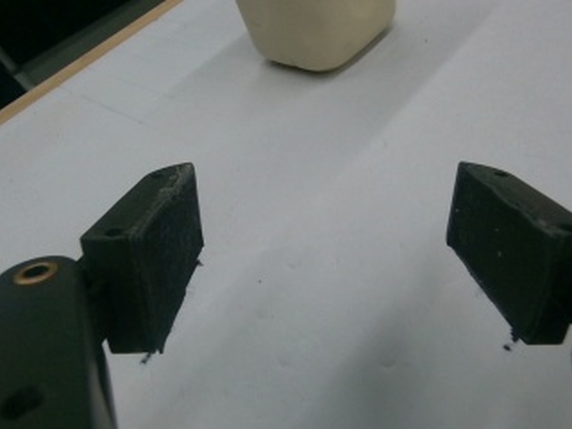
Question: How far are the cup seen at [315, 31] and the spot at pixel [551, 274] from each other in millimeters? Roughly is fine. Spell it out.
Answer: one hundred ninety millimetres

Question: How far are the spot at pixel [231, 326] and the spot at pixel [324, 70] from each other in millimeters? Roughly is fine. Spell it out.
Answer: one hundred seventy-four millimetres

Question: How far are the spot at pixel [537, 59] and the spot at pixel [192, 136] from each other in millimeters? Roughly is fine. Spell it out.
Answer: two hundred millimetres

Question: How far are the spot at pixel [50, 50] and the spot at pixel [281, 161] from each other in millimeters? Roughly is fine. Spell it out.
Answer: one thousand six hundred eight millimetres

